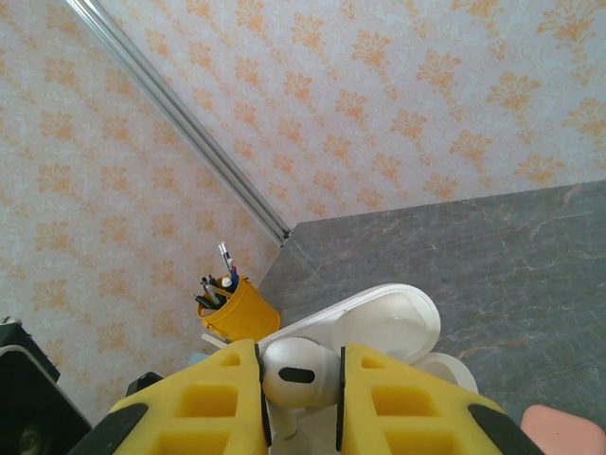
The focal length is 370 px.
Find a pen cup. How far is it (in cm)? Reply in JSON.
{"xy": [247, 317], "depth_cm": 60.7}
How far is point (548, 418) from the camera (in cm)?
31.9
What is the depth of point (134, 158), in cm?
70.6
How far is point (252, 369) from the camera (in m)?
0.076
